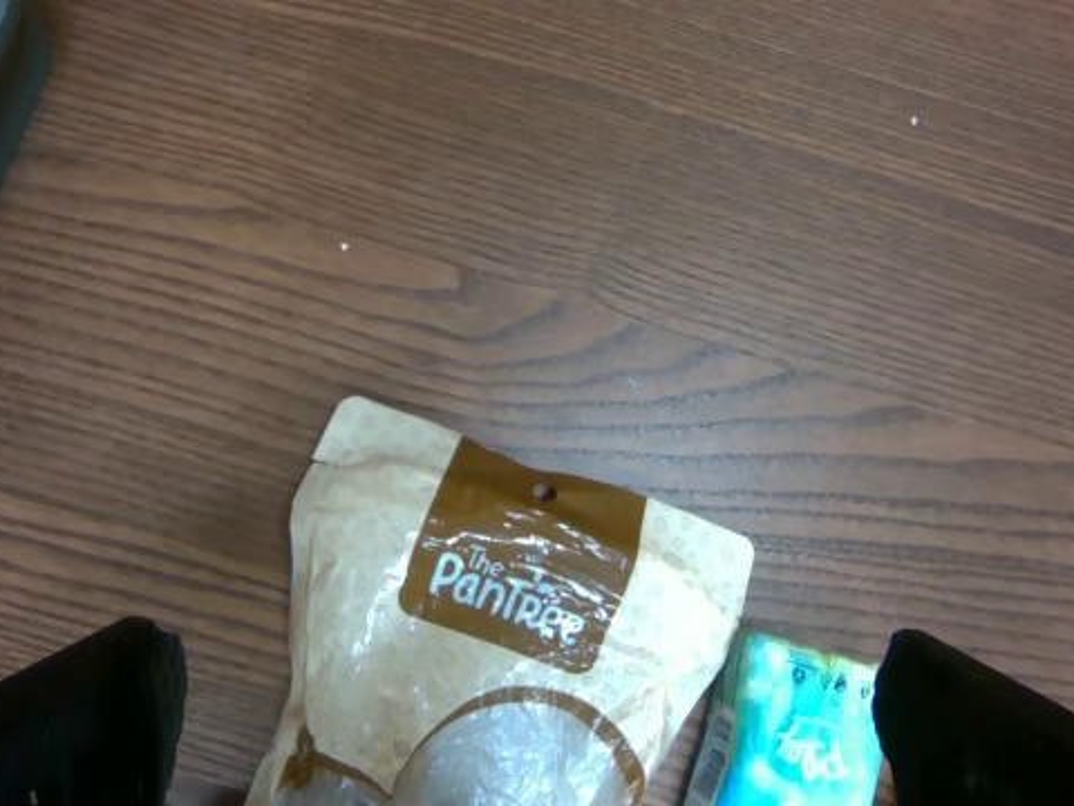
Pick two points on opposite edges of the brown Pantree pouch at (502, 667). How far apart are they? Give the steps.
Real span ~ 13.3 cm
Opposite edges: (291, 597), (679, 726)
Apparent span = sqrt((679 - 291)**2 + (726 - 597)**2) = 409 px
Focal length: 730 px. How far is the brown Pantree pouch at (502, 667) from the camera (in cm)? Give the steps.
Depth = focal length * real span / apparent span = 730 * 13.3 / 409 = 23.7 cm
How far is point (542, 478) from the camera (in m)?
0.251
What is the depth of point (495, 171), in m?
0.280
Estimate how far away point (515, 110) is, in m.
0.285
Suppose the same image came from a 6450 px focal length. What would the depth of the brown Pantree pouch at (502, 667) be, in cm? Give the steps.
Depth = focal length * real span / apparent span = 6450 * 13.3 / 409 = 209.7 cm
